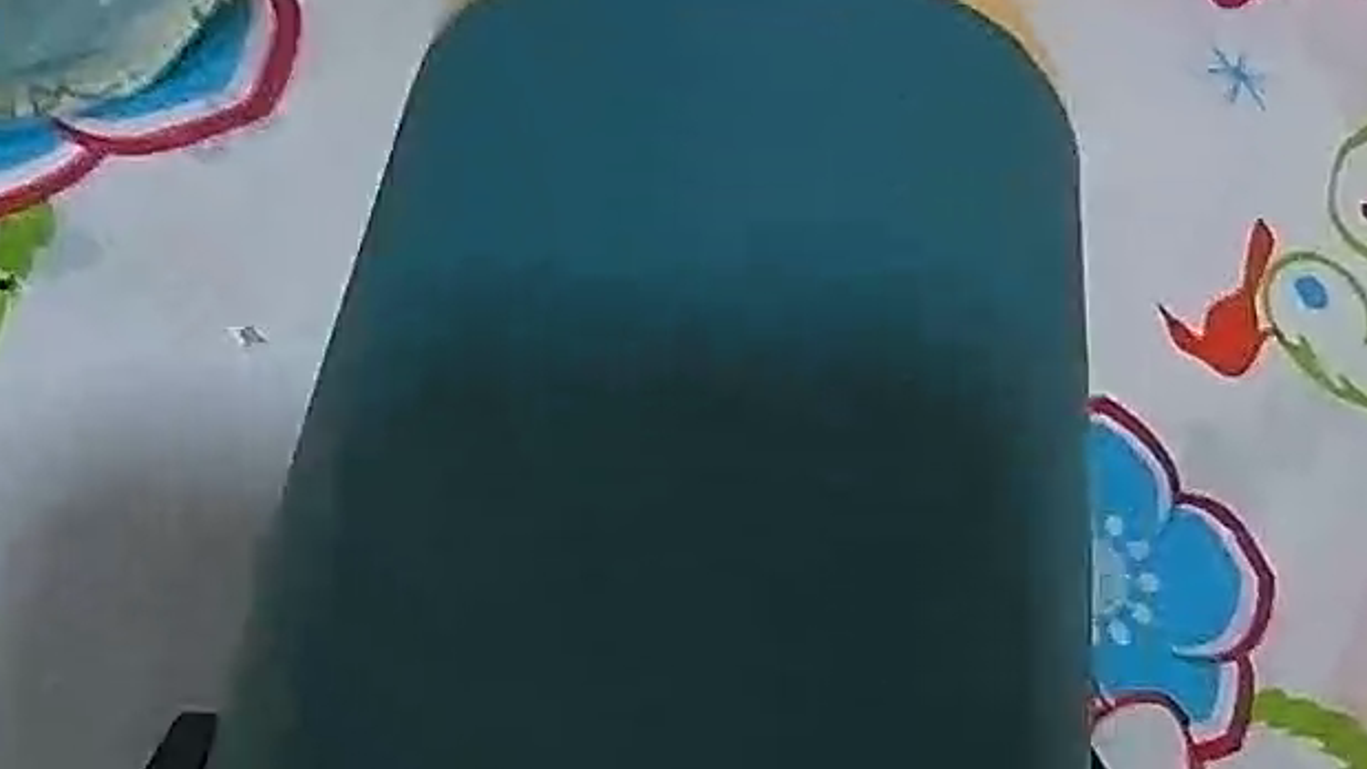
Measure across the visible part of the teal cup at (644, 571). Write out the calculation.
Physical size ≈ 5.7 cm
Endpoints: (267, 541), (1090, 608)
Apparent size = sqrt((1090 - 267)^2 + (608 - 541)^2) = 826 px
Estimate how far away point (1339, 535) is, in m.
0.15
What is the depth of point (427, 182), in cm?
10.4
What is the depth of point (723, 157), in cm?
9.7
